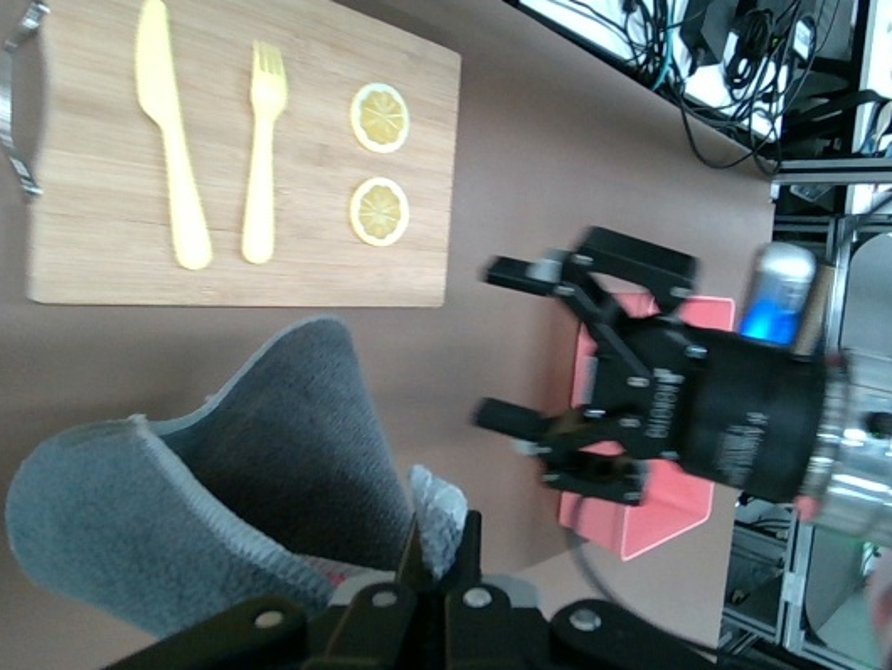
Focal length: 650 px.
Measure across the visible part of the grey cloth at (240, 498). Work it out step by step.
True size ≈ 10.8 cm
Endpoints: (49, 587), (382, 433)
Size in the image = √((382 - 49)² + (587 - 433)²) = 367 px
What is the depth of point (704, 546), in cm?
120.3
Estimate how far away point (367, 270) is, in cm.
57.4
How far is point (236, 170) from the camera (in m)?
0.477
